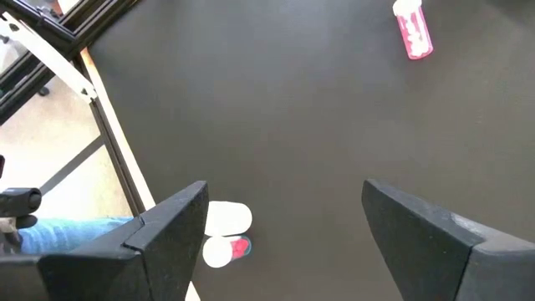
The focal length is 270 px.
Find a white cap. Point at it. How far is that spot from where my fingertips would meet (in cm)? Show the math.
Where the fingertips would meet: pixel (293, 197), depth ≈ 10.9 cm
White cap: pixel (218, 247), depth ≈ 24.5 cm
Ahead = object depth - fingertip depth = 24.5 - 10.9 = 13.6 cm
Right of the fingertips ≈ -5.4 cm
Down from the fingertips ≈ 6.8 cm
Straight-line distance = √(ahead² + right² + down²) = √(13.6² + (-5.4)² + 6.8²) = 16.1 cm
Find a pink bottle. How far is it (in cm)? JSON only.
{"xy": [415, 42], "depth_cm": 27.4}
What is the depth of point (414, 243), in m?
0.078
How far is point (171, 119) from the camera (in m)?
0.374
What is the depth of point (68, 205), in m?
1.528
